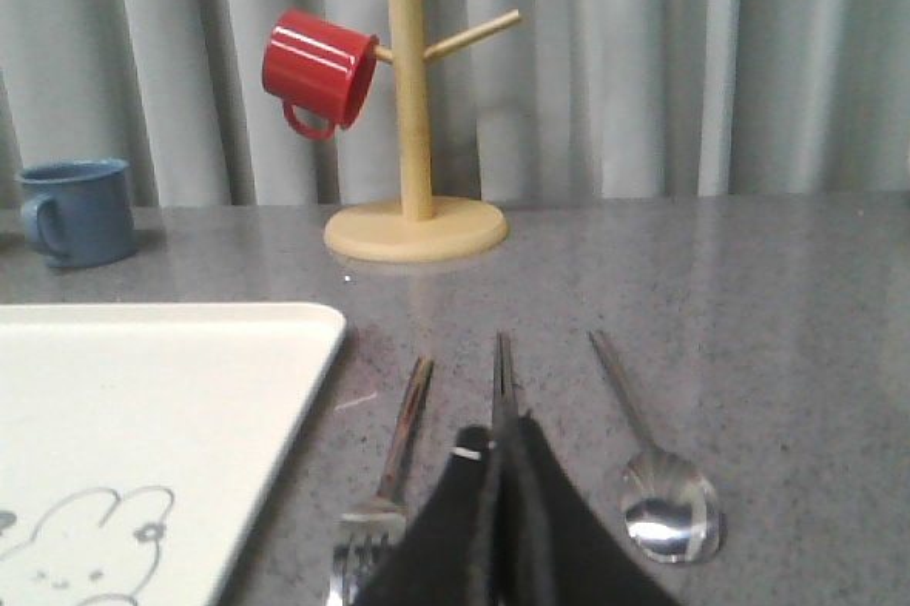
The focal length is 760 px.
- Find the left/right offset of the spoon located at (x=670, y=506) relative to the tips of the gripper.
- Right: 0.064 meters.
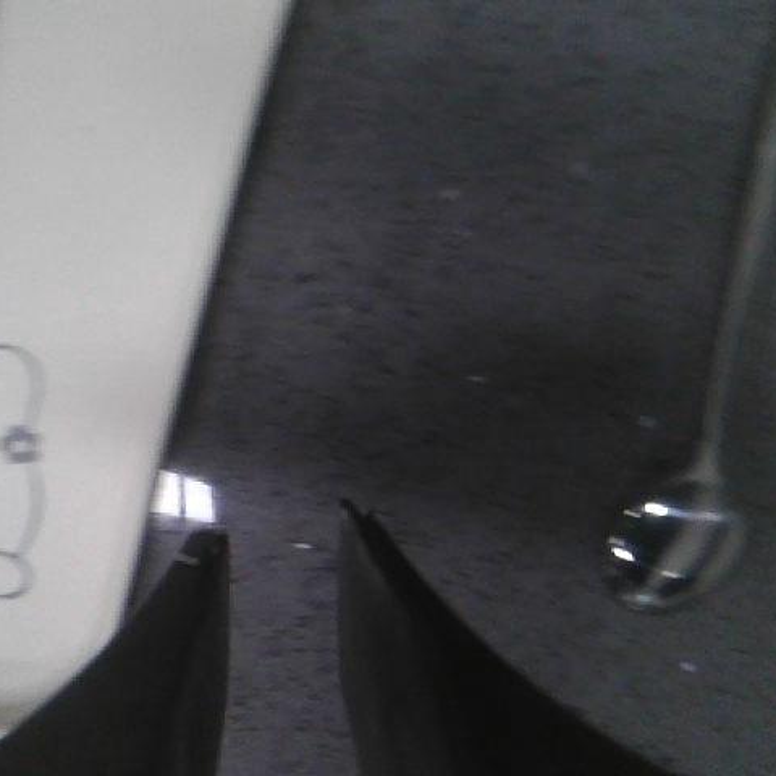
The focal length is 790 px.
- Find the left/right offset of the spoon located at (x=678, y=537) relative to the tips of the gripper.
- Right: 0.116 meters.
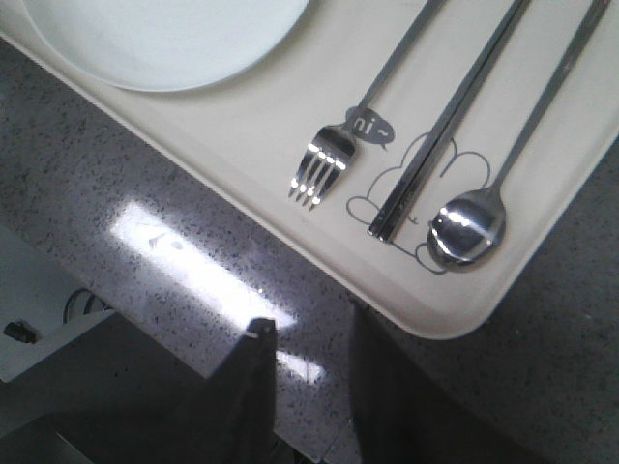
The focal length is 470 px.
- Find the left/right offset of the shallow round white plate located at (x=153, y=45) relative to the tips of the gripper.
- Left: 0.098 meters.
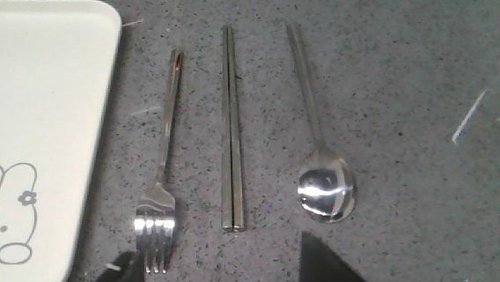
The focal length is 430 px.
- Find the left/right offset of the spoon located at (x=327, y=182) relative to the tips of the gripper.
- Right: 0.069 meters.
